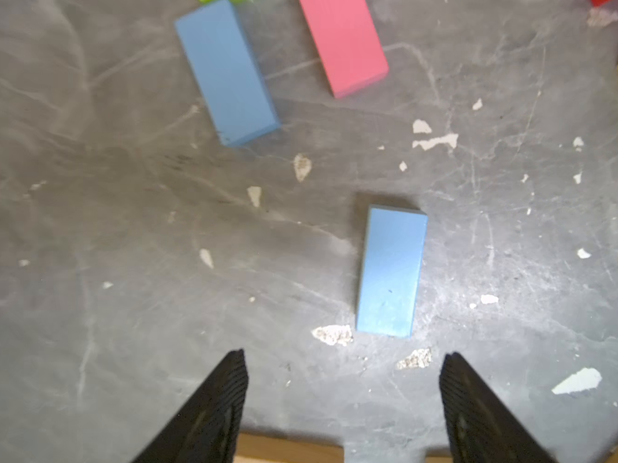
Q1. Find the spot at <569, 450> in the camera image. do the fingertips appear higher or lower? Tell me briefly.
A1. The fingertips are higher in the camera image.

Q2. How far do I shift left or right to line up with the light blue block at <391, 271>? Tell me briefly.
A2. Best guess: 2.7 centimeters to the right.

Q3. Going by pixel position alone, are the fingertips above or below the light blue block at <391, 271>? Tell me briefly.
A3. The fingertips appear below the light blue block at <391, 271> in the picture.

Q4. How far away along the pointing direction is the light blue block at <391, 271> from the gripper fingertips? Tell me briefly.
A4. About 6.1 centimeters.

